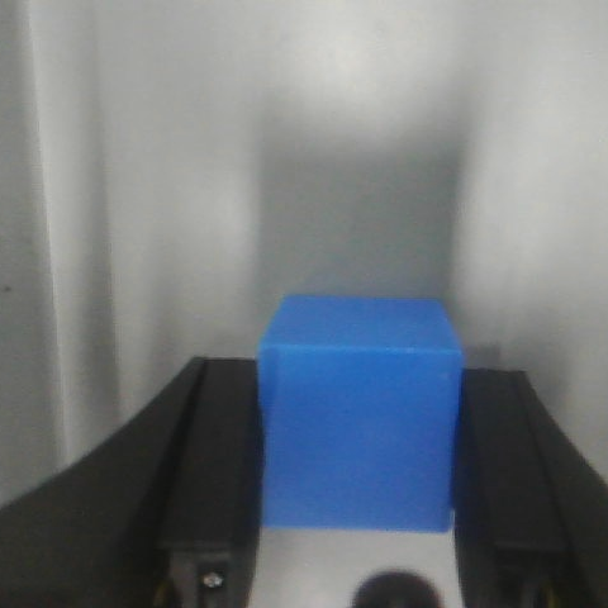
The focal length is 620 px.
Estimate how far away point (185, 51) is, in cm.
13.1
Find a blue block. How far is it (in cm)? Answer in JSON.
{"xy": [360, 373], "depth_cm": 10.8}
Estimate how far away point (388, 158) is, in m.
0.13
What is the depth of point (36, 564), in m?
0.06
